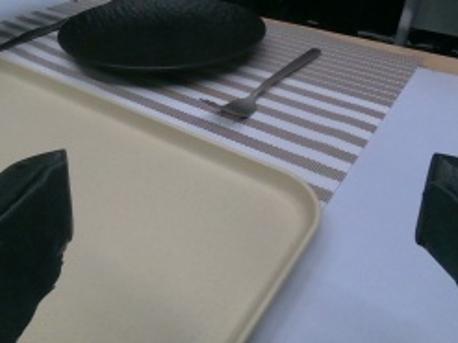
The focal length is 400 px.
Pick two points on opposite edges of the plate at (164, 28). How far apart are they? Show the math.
Physical span ≈ 20.2 cm
Edges: (58, 35), (264, 35)
Apparent span = 264 − 58 = 206 px
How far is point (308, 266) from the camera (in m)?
0.20
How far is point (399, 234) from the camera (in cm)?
21.6
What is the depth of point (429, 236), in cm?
8.7
